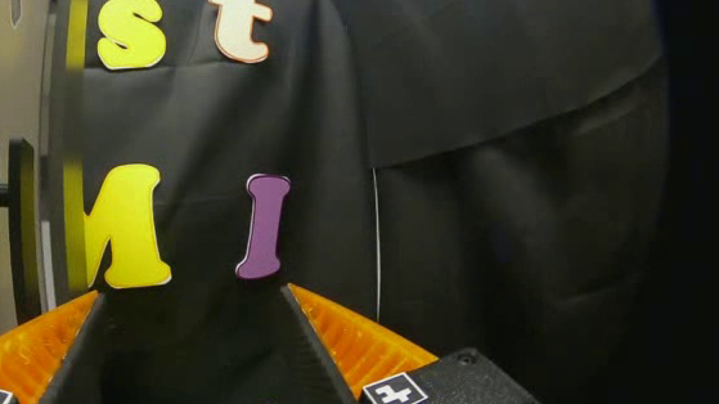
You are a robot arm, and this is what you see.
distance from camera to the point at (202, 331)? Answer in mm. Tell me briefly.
About 776 millimetres.

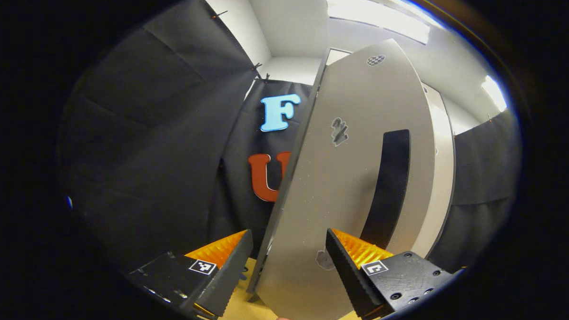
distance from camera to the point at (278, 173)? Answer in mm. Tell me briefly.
About 922 millimetres.

